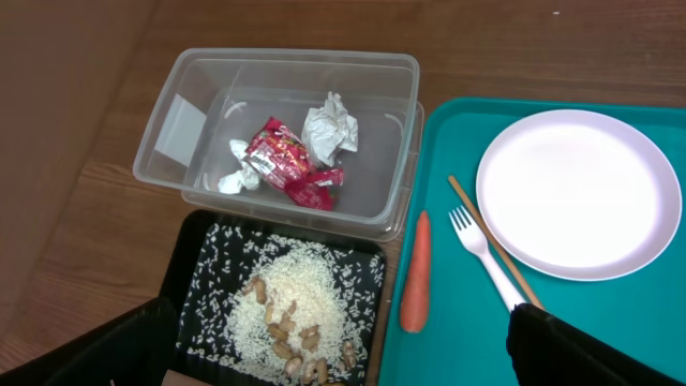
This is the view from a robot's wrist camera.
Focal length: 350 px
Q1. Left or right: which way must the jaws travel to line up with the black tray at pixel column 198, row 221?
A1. left

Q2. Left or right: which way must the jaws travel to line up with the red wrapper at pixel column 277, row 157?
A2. left

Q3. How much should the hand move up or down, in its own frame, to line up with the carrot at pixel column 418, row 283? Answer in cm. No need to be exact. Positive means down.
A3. 17

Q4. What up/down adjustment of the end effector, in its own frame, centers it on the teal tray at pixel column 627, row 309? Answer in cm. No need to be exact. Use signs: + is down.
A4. 17

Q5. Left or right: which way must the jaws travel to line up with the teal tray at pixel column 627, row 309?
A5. right

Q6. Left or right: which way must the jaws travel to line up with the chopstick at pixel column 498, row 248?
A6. right

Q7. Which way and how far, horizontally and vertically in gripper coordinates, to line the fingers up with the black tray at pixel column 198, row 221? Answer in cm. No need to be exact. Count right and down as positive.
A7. (-19, 16)

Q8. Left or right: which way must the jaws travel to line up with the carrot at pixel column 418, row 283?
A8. right

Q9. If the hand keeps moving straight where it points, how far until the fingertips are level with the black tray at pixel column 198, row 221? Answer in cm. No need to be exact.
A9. 33

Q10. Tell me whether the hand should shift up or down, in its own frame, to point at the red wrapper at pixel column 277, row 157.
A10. down

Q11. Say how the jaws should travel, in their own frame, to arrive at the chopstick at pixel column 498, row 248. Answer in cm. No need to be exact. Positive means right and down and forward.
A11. (17, 15, 24)

